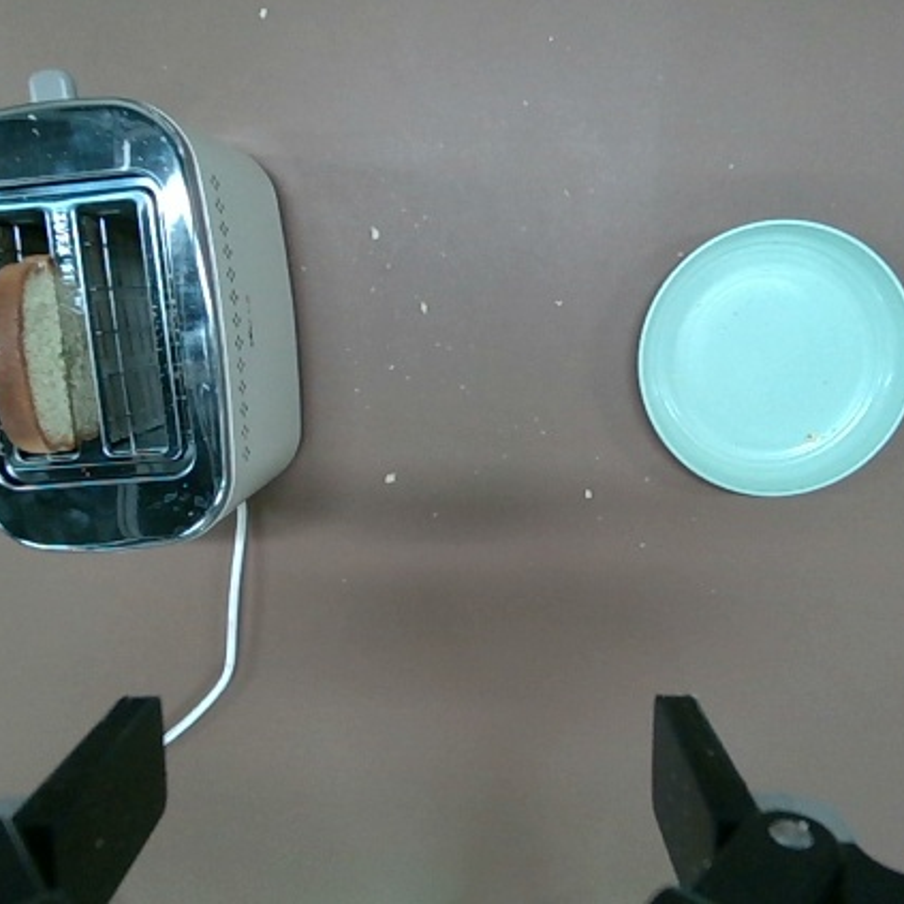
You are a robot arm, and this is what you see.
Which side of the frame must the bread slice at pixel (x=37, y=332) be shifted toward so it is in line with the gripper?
right

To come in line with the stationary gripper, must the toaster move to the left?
no

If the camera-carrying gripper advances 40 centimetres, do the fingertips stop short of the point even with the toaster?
no

